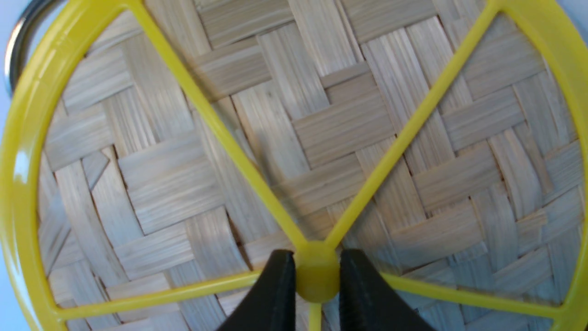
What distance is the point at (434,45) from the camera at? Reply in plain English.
The point at (434,45) sits 128mm from the camera.

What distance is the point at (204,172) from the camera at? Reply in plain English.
The point at (204,172) sits 130mm from the camera.

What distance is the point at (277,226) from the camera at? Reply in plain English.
The point at (277,226) sits 126mm from the camera.

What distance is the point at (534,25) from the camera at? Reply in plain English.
The point at (534,25) sits 128mm from the camera.

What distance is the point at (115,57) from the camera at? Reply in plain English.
The point at (115,57) sits 133mm from the camera.

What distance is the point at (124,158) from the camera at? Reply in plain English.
The point at (124,158) sits 132mm from the camera.

